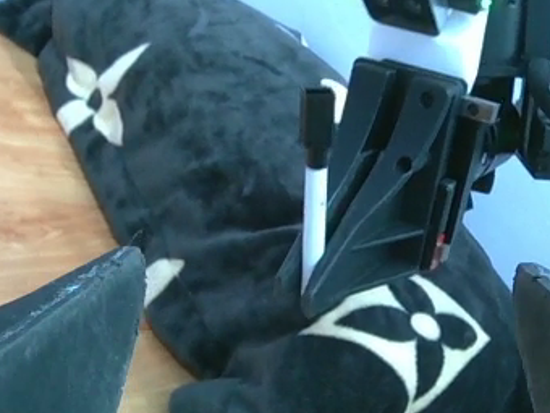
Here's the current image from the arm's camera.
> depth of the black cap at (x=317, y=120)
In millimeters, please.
250 mm
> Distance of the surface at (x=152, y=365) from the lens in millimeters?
491 mm
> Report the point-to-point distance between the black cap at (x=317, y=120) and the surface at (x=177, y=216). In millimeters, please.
315 mm
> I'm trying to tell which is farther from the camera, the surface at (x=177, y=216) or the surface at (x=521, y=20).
the surface at (x=177, y=216)
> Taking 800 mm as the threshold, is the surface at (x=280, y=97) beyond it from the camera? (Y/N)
N
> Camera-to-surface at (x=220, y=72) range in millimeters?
599 mm
